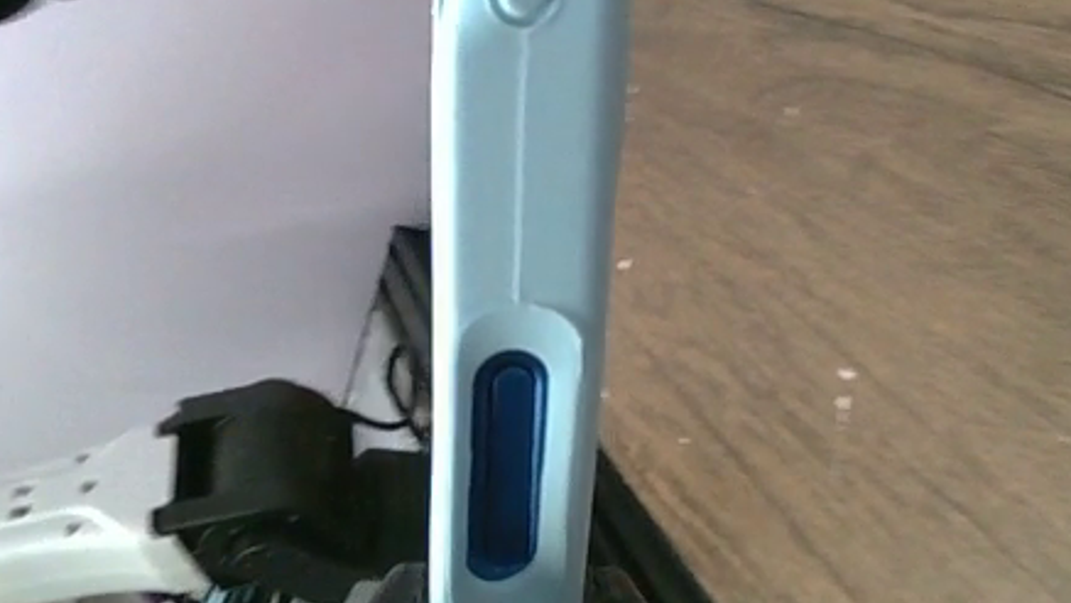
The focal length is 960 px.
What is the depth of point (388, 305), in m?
0.71
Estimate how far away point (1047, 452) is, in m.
0.21
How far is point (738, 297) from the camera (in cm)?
32.6
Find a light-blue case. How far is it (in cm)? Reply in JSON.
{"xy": [535, 182], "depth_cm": 6.5}
